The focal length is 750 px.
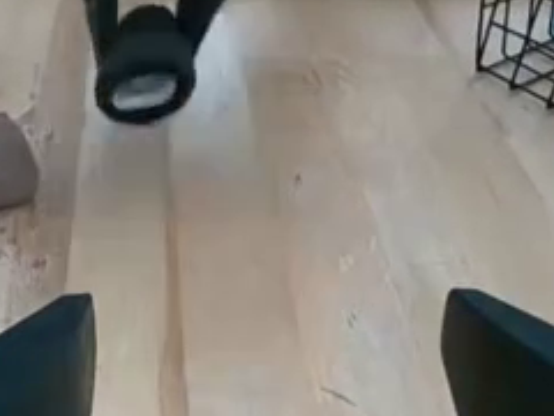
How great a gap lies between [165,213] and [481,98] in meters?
0.223

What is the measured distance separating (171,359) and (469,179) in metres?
0.196

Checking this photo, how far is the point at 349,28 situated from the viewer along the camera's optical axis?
0.520 m

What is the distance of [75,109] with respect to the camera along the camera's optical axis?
0.403m

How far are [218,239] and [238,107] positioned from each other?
0.374 ft

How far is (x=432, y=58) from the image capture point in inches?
19.68

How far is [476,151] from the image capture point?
42.1cm

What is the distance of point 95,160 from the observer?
0.371 metres

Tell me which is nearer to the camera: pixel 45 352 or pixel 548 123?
pixel 45 352

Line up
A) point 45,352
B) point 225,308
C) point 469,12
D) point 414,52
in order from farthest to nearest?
point 469,12
point 414,52
point 225,308
point 45,352

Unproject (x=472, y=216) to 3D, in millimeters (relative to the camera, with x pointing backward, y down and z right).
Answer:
(-376, 4, 93)

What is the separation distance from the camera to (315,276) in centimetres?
32.8

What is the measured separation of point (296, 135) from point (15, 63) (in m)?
0.175

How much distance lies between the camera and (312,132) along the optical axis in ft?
1.361

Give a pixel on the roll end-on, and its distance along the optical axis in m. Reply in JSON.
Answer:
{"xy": [141, 68], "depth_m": 0.350}

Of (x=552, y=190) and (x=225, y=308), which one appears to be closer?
(x=225, y=308)

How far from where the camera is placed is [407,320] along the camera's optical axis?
31.6 cm

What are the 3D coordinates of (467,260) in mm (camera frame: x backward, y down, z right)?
(-350, 23, 85)
